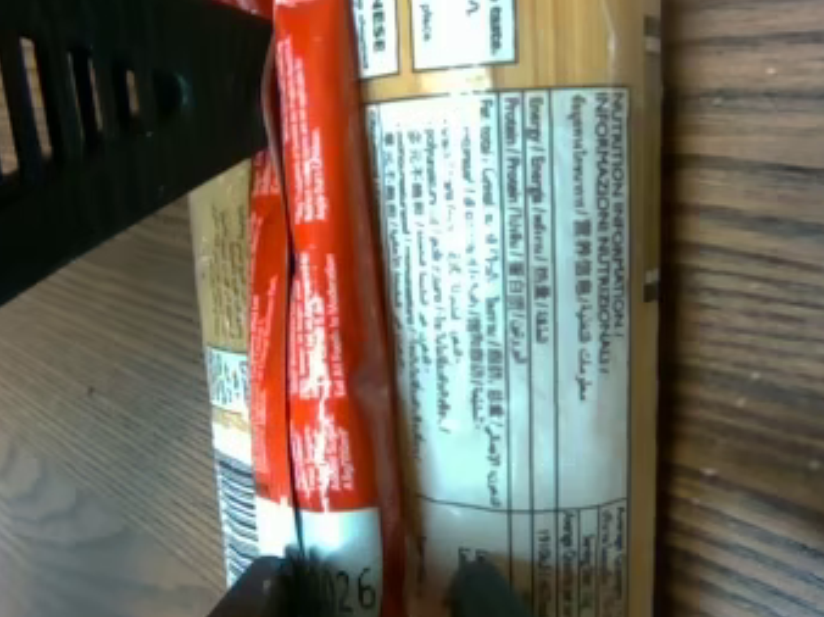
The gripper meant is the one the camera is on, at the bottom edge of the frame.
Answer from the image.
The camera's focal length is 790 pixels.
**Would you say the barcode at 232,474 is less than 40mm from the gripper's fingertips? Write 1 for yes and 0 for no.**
0

